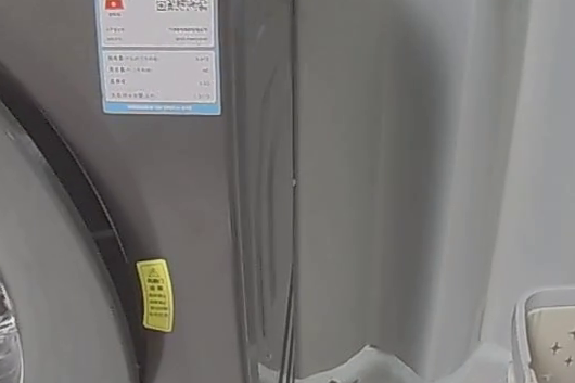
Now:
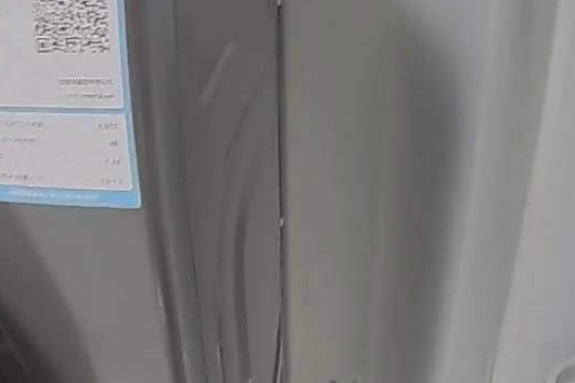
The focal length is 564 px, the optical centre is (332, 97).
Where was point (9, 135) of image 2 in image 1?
[131, 66]
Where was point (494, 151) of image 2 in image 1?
[476, 120]
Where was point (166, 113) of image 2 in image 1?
[239, 53]
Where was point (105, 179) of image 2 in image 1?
[199, 95]
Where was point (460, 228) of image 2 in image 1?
[448, 188]
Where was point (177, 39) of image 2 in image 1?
[245, 5]
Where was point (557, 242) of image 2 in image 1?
[535, 205]
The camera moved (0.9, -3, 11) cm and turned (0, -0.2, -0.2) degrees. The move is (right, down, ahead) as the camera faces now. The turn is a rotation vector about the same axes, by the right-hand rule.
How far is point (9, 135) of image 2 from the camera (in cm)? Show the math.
Same point in image 1: (131, 66)
Lens distortion: too large to triangulate
Depth by eye ≈ 18.8 cm
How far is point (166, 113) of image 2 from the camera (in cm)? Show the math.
Same point in image 1: (239, 53)
Lens distortion: small
With the camera's turn undone = (239, 53) rotated by (0, 0.2, 0.2) degrees = (241, 53)
Shift in x = 241 - 166 = 75 px
Pixels from centre = 241 - 332 = -91 px
Depth = (focal length · move right - pixels from centre · move ahead) / shift = (564 · 0.9 - (-91) · 11) / 75 = (507.6 - (-1001)) / 75 = 1508.6 / 75 = 20.1 cm
